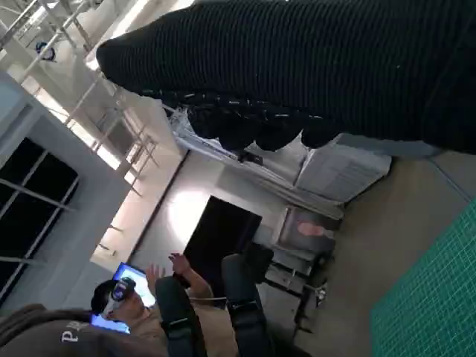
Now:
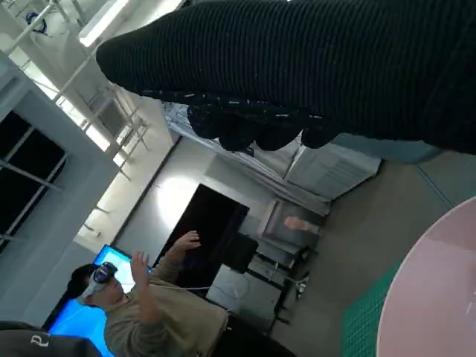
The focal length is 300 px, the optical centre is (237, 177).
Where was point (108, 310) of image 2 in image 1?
[131, 325]
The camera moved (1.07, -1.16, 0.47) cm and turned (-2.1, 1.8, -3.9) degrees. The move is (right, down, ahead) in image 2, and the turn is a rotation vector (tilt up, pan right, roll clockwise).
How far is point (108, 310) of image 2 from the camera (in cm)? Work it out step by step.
Same point in image 1: (131, 325)
Lens distortion: small
Corrected for the turn = (131, 325) rotated by (2.1, -1.8, 3.9) degrees = (113, 305)
Disparity in x = 113 - 108 = 5 px, too small to triangulate
Depth ≈ 117.4 cm
